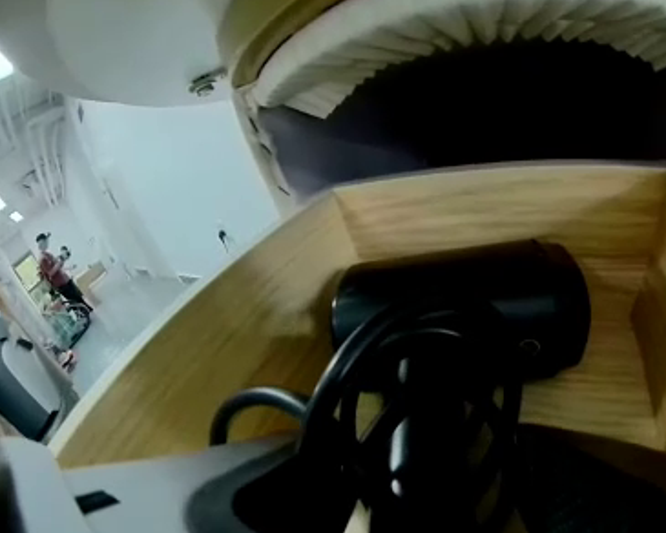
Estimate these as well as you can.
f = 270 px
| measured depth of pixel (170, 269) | 225 centimetres |
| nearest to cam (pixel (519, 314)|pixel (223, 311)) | Pixel (519, 314) |
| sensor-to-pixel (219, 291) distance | 13 centimetres |
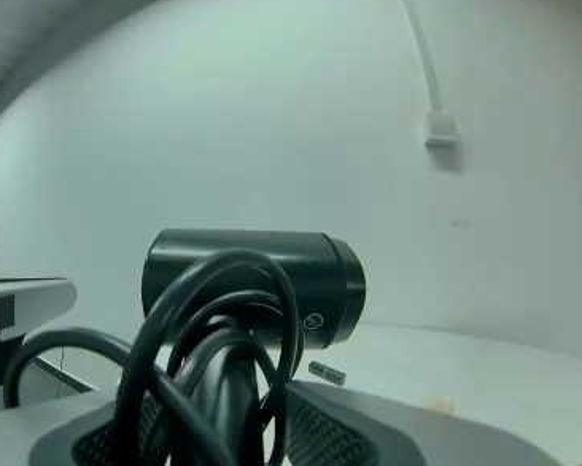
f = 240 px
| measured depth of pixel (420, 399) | 37 centimetres |
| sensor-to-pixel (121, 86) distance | 83 centimetres |
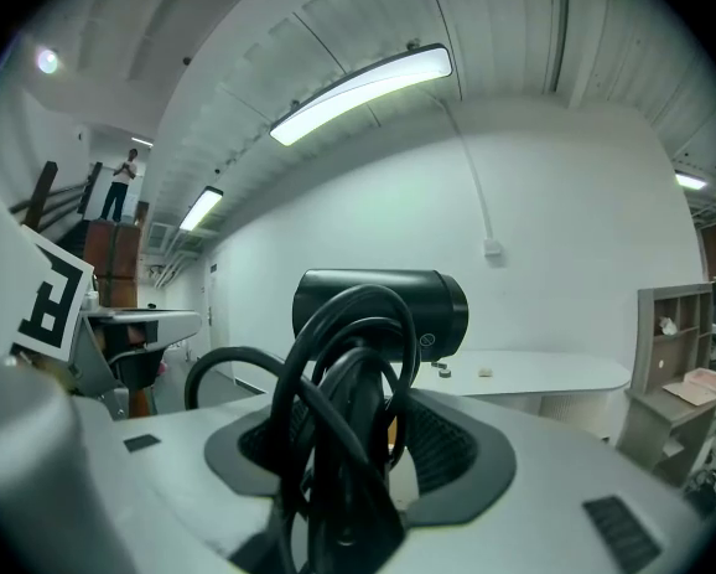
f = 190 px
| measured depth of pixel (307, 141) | 150 centimetres |
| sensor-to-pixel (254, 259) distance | 202 centimetres |
